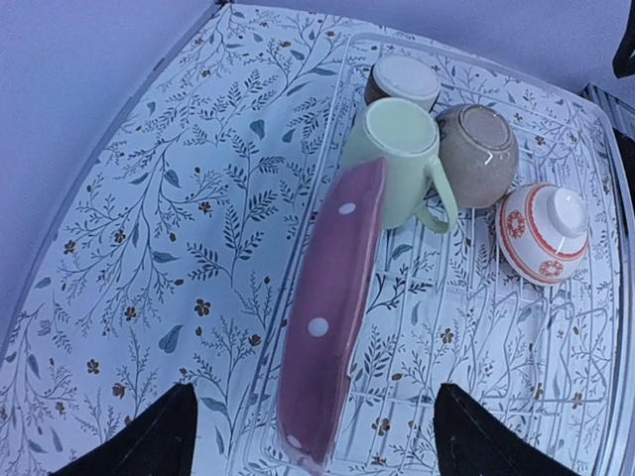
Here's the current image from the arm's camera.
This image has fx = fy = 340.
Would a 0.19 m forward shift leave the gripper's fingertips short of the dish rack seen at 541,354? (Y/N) N
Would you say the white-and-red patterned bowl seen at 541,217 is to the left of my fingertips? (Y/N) N
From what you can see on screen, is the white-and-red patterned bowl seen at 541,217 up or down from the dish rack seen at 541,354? up
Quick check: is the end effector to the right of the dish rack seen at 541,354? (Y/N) N
